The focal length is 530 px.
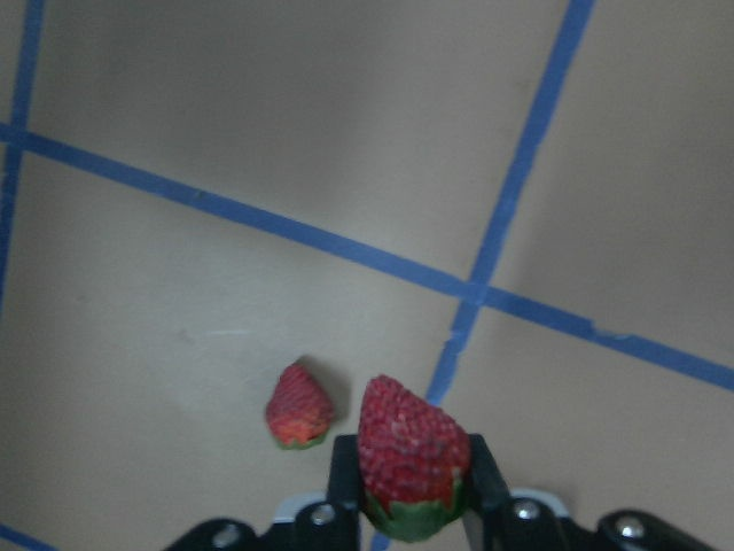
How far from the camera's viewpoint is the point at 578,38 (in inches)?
8.52

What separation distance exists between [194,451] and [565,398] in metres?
0.19

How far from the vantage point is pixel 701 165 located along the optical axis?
21.9cm

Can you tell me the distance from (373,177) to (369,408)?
128 mm

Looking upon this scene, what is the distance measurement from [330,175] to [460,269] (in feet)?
0.24

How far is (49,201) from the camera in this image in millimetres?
268

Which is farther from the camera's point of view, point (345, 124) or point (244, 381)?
point (244, 381)

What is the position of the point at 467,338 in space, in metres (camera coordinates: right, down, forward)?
(0.046, 0.028, 0.249)

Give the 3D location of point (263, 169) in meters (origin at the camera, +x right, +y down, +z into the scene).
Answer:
(-0.049, -0.050, 0.248)

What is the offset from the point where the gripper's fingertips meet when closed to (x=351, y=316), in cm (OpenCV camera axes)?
(-2.0, -3.9, 9.5)

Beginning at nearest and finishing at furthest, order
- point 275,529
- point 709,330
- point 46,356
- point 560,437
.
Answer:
1. point 275,529
2. point 709,330
3. point 560,437
4. point 46,356

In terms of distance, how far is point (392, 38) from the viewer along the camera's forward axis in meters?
0.23

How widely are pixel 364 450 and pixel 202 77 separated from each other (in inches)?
7.46

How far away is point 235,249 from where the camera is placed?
0.845 feet

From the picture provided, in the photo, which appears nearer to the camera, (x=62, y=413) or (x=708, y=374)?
(x=708, y=374)

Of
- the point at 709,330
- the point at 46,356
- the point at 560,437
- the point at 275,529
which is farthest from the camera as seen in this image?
the point at 46,356

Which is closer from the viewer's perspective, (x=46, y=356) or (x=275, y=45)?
(x=275, y=45)

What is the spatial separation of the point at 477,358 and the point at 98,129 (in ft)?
0.70

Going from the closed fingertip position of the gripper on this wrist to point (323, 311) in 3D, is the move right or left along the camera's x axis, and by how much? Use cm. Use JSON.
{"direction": "left", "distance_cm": 3.4}

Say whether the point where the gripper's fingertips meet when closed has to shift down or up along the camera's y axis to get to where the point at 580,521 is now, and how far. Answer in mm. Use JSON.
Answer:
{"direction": "down", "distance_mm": 61}

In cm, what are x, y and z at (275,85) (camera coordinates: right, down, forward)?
(-4.2, -8.6, 23.9)

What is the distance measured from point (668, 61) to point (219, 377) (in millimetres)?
248

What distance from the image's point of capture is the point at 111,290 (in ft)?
0.90

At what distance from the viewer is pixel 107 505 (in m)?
0.30

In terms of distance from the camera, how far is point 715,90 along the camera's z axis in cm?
21.2

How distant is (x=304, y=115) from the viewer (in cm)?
24.0

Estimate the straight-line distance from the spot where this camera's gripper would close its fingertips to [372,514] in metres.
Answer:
0.03
